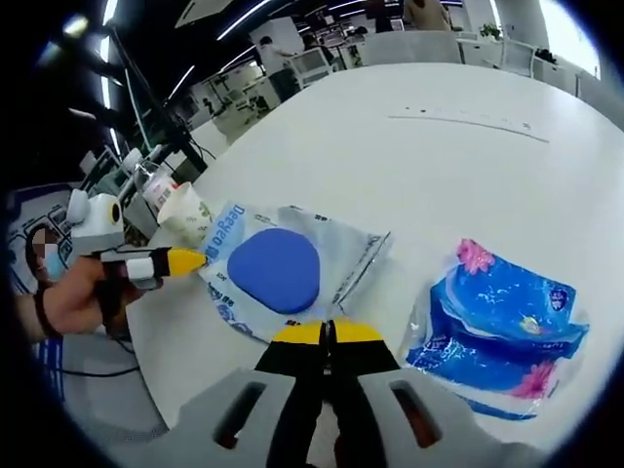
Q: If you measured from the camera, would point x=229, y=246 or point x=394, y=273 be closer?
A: Point x=394, y=273.
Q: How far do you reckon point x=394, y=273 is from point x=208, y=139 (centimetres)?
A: 211.3 cm.
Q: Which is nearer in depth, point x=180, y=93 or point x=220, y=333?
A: Point x=220, y=333.
